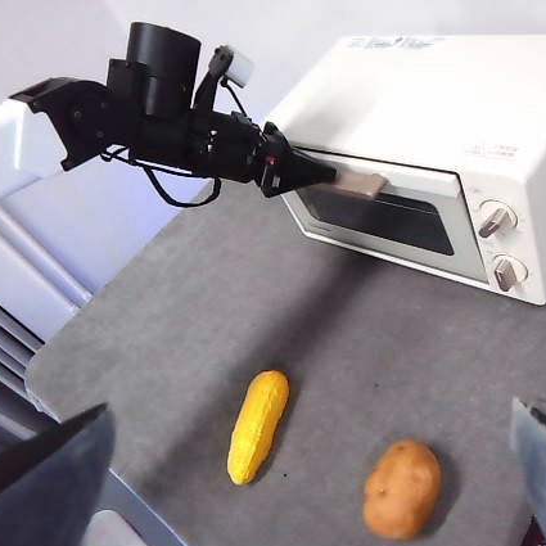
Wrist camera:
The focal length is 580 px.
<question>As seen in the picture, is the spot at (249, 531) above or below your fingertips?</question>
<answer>The spot at (249, 531) appears below the fingertips in the picture.</answer>
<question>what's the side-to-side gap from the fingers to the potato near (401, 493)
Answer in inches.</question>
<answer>About 2.8 in to the right.</answer>
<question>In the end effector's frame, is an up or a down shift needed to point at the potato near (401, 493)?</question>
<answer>Move the gripper down.</answer>
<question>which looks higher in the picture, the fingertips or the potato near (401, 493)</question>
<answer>The fingertips are higher in the picture.</answer>
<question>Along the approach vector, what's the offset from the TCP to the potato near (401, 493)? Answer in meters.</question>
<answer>About 0.297 m along the axis.</answer>
